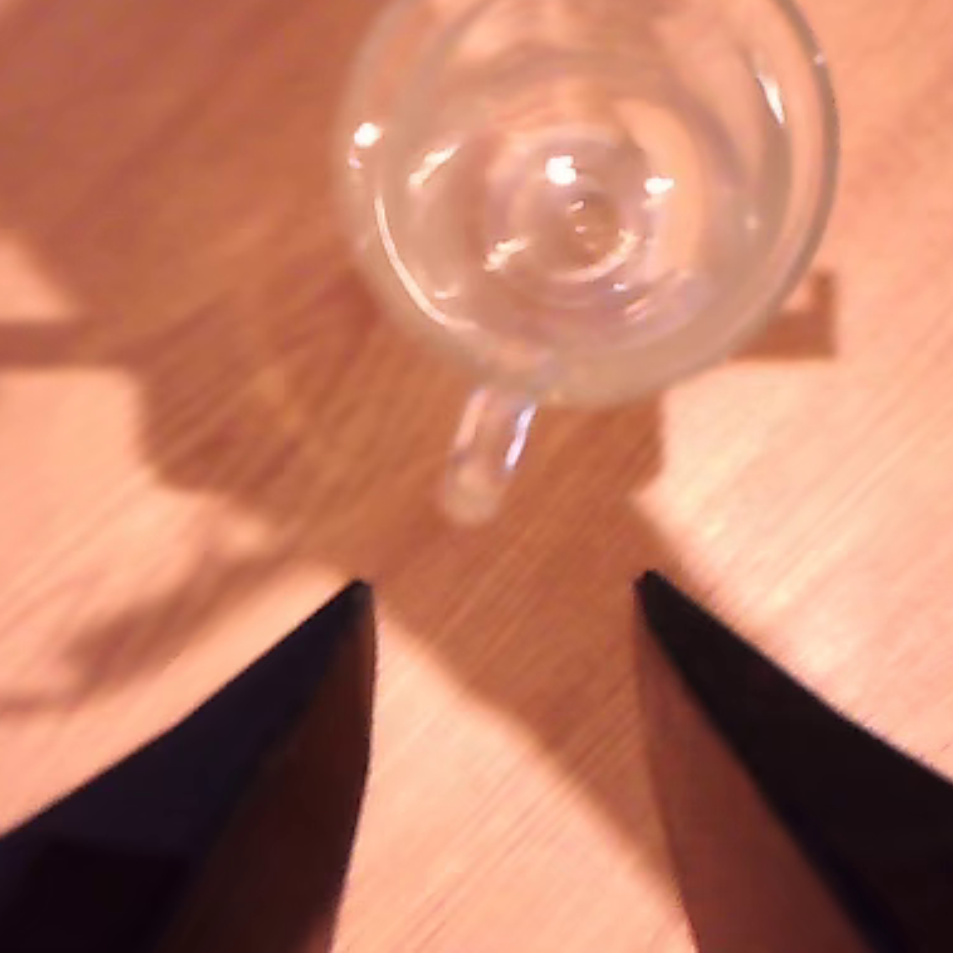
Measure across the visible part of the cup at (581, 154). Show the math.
Physical size ≈ 11.2 cm
Opposite edges: (377, 294), (795, 9)
Size in the image = √((795 - 377)² + (294 - 9)²) = 506 px
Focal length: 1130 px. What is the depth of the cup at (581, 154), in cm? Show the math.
Depth = focal length × physical size / size in the image = 1130 × 11.2 / 506 = 25.0 cm
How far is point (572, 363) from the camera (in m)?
0.26
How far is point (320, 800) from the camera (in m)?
0.10
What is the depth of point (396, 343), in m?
0.26
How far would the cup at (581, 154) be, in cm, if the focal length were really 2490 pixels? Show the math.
Depth = focal length × physical size / size in the image = 2490 × 11.2 / 506 = 55.1 cm
